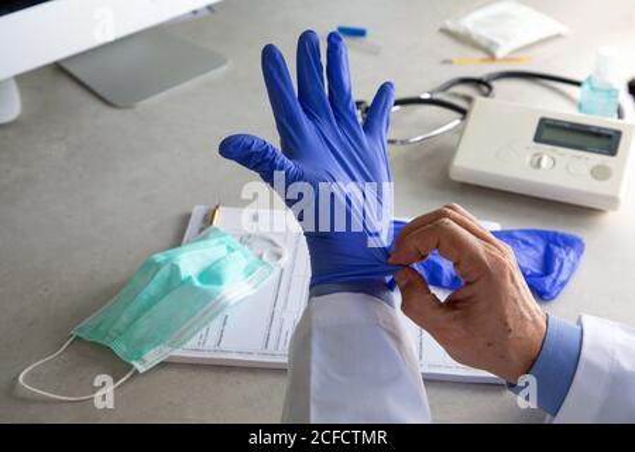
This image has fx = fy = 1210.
The width across the white lab coat sleeve at 353,365 works out to 0.116m.
At its longest, the monitor stand at 140,67 measures roughly 0.181m.
